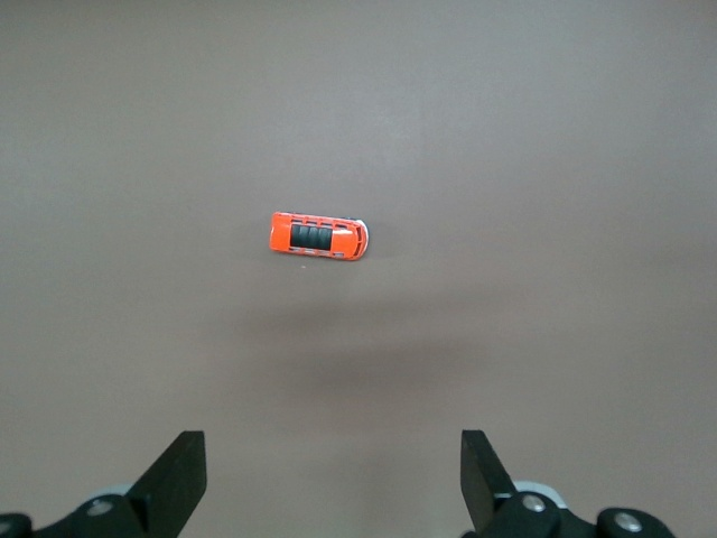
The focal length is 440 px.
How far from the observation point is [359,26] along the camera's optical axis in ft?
1.760

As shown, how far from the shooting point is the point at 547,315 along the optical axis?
1.943 ft

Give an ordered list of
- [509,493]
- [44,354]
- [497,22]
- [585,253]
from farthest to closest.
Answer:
[44,354], [585,253], [497,22], [509,493]

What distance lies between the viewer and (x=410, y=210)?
22.57 inches

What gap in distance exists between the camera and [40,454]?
0.642 meters

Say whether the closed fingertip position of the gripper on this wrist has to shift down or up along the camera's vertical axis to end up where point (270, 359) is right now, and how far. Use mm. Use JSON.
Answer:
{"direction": "down", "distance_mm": 58}

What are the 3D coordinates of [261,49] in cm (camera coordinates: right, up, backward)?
(-12.6, 28.2, -54.3)

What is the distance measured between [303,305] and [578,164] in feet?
1.338

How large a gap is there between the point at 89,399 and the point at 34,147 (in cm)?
35.7

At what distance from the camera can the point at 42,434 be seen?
0.637m

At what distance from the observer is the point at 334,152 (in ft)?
1.848

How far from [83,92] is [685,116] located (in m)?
0.770

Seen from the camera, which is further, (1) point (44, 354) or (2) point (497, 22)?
(1) point (44, 354)

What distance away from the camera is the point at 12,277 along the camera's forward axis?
0.599 metres

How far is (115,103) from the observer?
558mm

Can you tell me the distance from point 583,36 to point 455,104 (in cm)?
17.5

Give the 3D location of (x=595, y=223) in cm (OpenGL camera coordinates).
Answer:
(30.9, 6.6, -57.0)

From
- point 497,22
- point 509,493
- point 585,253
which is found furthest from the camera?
point 585,253

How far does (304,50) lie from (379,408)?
0.488 metres

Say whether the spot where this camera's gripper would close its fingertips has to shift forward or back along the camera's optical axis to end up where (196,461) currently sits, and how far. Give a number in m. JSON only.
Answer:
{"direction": "back", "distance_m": 0.019}

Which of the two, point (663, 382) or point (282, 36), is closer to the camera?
point (282, 36)

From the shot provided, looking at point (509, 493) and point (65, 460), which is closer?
point (509, 493)

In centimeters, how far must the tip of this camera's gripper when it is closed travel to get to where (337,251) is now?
37.8

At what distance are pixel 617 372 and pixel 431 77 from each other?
47.4 centimetres

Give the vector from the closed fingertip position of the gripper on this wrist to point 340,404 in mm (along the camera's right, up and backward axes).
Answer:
(-21, -123, -455)

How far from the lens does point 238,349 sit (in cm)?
60.9

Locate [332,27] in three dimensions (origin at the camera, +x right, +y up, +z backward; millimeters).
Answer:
(-37, 307, -537)
